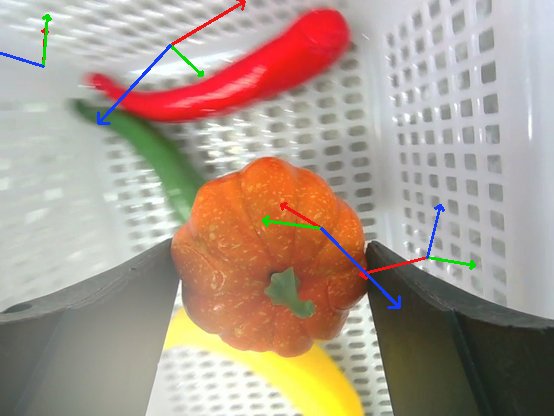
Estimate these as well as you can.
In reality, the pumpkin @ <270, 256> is 6.9 cm wide.
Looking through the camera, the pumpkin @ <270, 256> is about 11.8 cm away.
